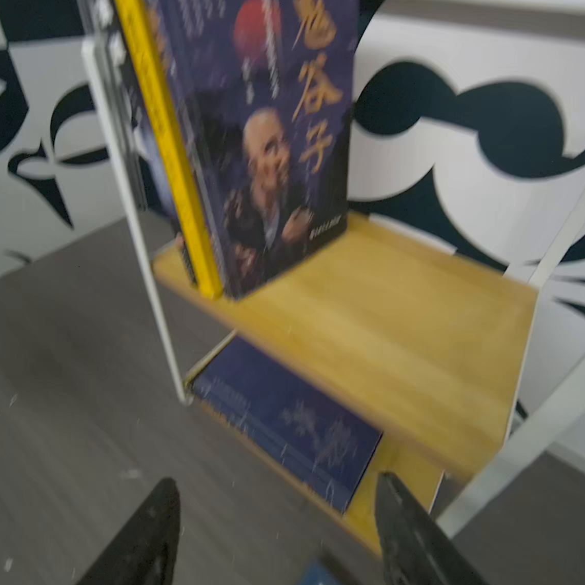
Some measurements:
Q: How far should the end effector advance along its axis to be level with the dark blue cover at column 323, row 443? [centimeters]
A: 17.3 centimeters more.
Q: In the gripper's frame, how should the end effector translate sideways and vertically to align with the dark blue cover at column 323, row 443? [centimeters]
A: It's 4.5 centimeters to the right and 18.4 centimeters down in the gripper's frame.
